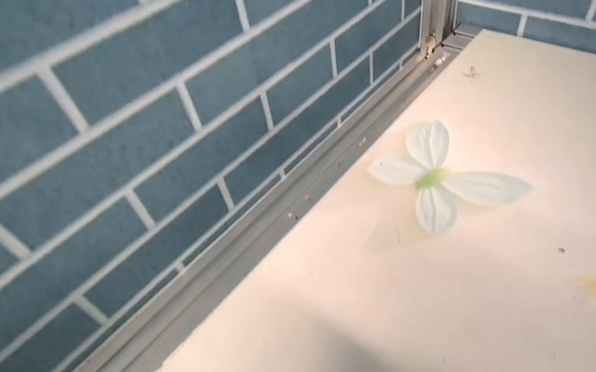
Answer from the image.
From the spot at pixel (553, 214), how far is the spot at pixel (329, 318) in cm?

16.7cm

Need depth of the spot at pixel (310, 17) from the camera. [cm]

31.8cm

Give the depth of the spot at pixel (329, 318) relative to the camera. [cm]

22.5cm

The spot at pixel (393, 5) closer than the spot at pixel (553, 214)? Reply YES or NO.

NO

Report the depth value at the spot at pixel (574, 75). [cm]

32.6cm

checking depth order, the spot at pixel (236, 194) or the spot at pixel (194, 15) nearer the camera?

the spot at pixel (194, 15)

